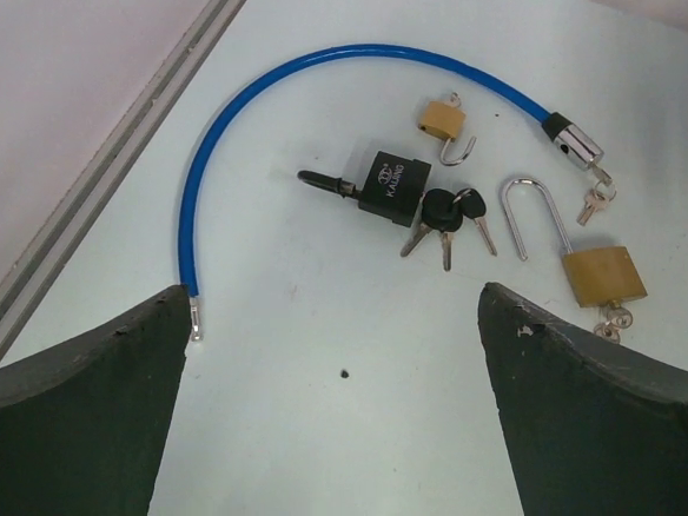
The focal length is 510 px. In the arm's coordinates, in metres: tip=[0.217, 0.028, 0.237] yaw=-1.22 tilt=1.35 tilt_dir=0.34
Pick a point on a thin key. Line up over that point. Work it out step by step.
Thin key: at (597, 200)
Where the gripper would land: (315, 415)
Error right in the picture: about 0.252 m
Error up in the picture: about 0.185 m
Picture right, in the arm's axes = (cos(yaw), sin(yaw)) = (cos(-1.22), sin(-1.22)) = (0.344, -0.939)
Picture up, in the arm's axes = (-sin(yaw), cos(yaw)) = (0.939, 0.344)
Move = error right * picture right + error up * picture up = 0.252 * (0.344, -0.939) + 0.185 * (0.939, 0.344) = (0.260, -0.173) m
Target = tip + move = (0.217, 0.028) + (0.260, -0.173) = (0.477, -0.145) m
Distance to move = sqrt(0.260^2 + (-0.173)^2) = 0.312 m
Lined up to begin with (within 0.02 m)? 0.312 >= 0.02, so no
